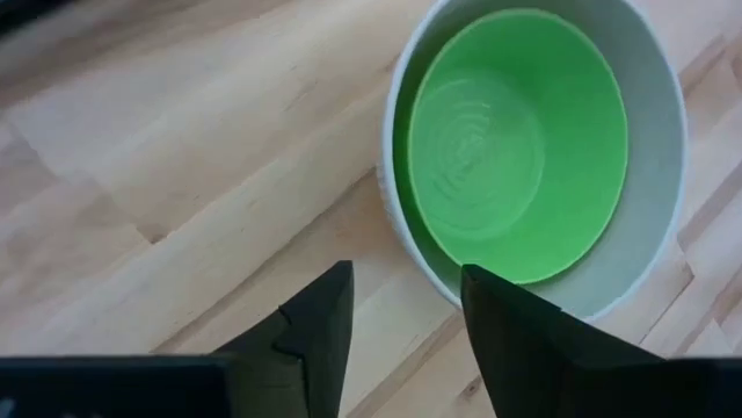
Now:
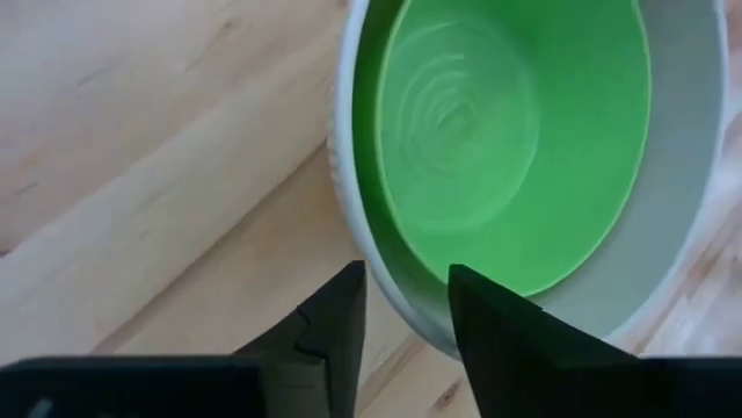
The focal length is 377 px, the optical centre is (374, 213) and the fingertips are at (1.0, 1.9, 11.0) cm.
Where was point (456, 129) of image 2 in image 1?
[476, 158]
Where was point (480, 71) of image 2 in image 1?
[494, 114]
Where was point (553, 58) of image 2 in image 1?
[554, 102]
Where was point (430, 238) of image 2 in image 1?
[457, 243]
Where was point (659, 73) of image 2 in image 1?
[634, 117]
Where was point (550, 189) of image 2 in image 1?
[556, 205]
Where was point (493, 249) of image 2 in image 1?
[507, 250]
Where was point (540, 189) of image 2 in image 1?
[548, 205]
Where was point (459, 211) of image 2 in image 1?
[480, 222]
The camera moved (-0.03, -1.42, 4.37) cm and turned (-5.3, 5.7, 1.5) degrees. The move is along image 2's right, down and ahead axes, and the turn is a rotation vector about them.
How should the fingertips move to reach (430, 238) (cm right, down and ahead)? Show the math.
In image 1: (457, 243)
Lens distortion: small
With the camera's turn undone = (457, 243) rotated by (5.3, -5.7, -1.5) degrees = (418, 206)
Parallax in y = 206 - 238 = -32 px
Pixels from centre = 206 - 213 = -7 px
Depth = (focal length × move down - pixels from centre × move ahead) / parallax = (377 × (-1.42) - (-7) × 4.37) / (-32) = (-535.34 - (-30.59)) / (-32) = -504.75 / (-32) = 15.8 cm
Right of the camera = (x - centre x) × depth / focal length = (430 - 374) × 15.8 / 377 = 2.3 cm
Down from the camera = (y - centre y) × depth / focal length = (238 - 213) × 15.8 / 377 = 1.0 cm
Offset = (right, down, depth) - fingertips = (2.3, 1.0, 15.8) - (1.0, 1.9, 11.0) = (1.3, -0.9, 4.8) cm
Between the fingers? no
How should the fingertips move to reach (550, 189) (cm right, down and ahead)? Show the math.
In image 1: (556, 205)
Lens distortion: small
With the camera's turn undone = (556, 205) rotated by (5.3, -5.7, -1.5) degrees = (512, 167)
Parallax in x = 512 - 550 = -38 px
Pixels from centre = 512 - 374 = 138 px
Depth = (focal length × move right - pixels from centre × move ahead) / parallax = (377 × (-0.03) - 138 × 4.37) / (-38) = (-11.31 - 603.06) / (-38) = -614.37 / (-38) = 16.2 cm
Right of the camera = (x - centre x) × depth / focal length = (550 - 374) × 16.2 / 377 = 7.6 cm
Down from the camera = (y - centre y) × depth / focal length = (189 - 213) × 16.2 / 377 = -1.0 cm
Offset = (right, down, depth) - fingertips = (7.6, -1.0, 16.2) - (1.0, 1.9, 11.0) = (6.6, -2.9, 5.2) cm
Between the fingers? no
